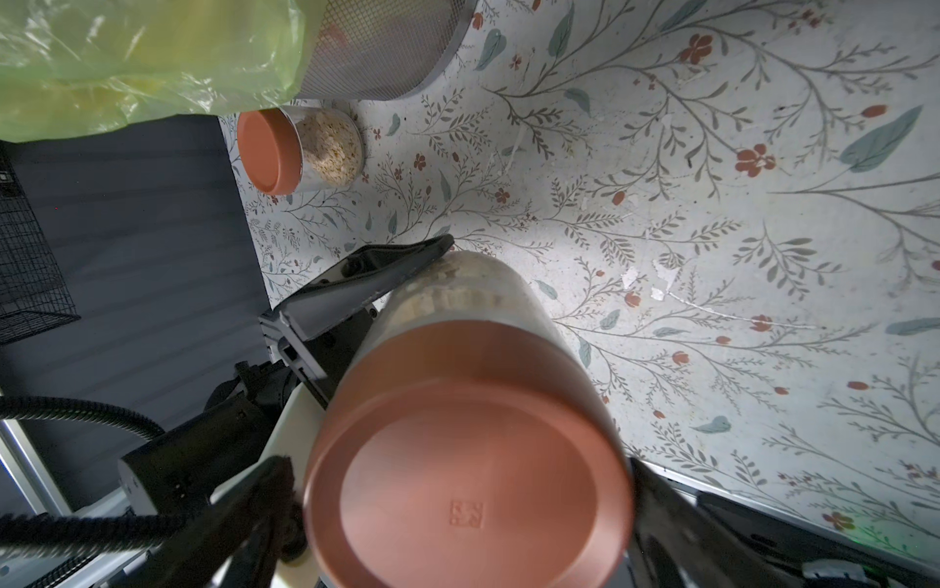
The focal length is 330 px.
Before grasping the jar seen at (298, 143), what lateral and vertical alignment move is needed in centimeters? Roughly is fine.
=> Left 16 cm; up 6 cm
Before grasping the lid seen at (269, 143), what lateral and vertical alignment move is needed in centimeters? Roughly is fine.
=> Left 18 cm; up 6 cm
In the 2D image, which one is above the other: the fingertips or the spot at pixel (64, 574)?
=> The fingertips
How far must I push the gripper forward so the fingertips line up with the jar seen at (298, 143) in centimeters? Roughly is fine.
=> 30 cm
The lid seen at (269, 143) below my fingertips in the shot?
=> No
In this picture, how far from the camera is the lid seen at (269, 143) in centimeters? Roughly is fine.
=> 32 cm
